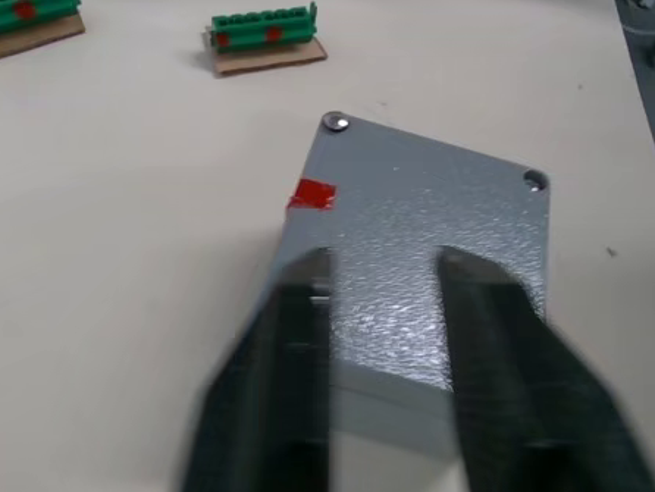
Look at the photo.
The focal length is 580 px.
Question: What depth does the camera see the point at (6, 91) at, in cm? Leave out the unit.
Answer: 21.6

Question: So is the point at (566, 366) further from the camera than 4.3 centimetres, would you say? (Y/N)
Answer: Y

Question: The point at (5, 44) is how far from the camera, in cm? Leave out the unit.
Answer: 22.4

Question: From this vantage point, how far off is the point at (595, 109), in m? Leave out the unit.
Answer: 0.255

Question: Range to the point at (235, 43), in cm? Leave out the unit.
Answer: 23.2

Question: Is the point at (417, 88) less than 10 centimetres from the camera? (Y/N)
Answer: N

